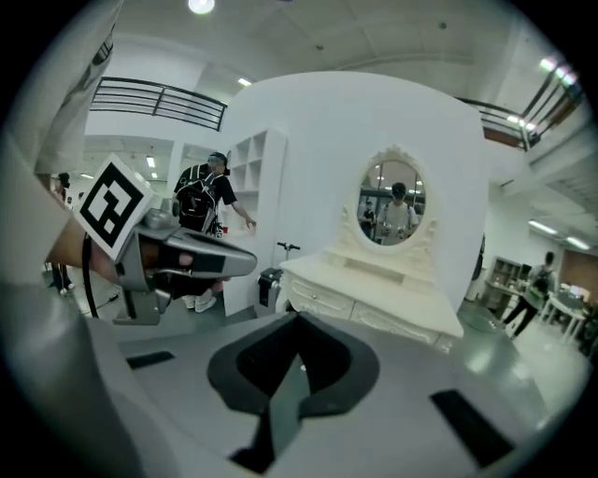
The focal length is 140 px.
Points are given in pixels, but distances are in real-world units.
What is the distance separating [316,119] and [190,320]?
7.963 feet

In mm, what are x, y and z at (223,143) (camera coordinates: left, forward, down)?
(1634, 2429, -2023)

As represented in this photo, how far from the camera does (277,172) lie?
1.455 meters

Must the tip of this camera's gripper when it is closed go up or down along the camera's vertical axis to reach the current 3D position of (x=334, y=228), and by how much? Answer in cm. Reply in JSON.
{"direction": "up", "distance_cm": 14.2}

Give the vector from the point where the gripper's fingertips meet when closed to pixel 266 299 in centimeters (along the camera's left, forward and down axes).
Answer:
(28.5, 102.0, 45.9)

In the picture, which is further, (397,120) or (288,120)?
(288,120)

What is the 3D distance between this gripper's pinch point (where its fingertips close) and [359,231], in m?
1.003

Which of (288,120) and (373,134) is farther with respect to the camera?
(288,120)

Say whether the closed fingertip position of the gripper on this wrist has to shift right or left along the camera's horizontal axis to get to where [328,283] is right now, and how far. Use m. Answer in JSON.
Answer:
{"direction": "right", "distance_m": 0.161}

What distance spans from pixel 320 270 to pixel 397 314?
1.719 ft

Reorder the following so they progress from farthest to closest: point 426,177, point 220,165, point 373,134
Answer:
point 220,165 → point 373,134 → point 426,177

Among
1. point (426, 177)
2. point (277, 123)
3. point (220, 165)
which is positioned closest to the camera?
point (426, 177)

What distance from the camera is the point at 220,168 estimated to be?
3.821 feet

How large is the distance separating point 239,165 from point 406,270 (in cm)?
203.3

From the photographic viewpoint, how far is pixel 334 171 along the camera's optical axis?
113.0 centimetres

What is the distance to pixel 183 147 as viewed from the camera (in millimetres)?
2158

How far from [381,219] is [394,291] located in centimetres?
50.6

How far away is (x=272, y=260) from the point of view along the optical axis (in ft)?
5.317

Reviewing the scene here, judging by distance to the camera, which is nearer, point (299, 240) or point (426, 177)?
point (426, 177)

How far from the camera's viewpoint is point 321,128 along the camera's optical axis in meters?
1.166

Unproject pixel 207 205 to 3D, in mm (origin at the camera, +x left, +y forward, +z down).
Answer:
(809, 1079, -287)

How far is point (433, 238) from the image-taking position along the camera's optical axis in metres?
0.726

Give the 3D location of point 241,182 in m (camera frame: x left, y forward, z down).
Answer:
(0.788, 1.712, -0.746)

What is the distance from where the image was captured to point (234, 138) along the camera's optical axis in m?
2.148

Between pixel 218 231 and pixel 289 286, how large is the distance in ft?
3.146

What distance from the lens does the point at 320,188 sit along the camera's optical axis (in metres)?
1.218

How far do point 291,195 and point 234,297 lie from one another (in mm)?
1222
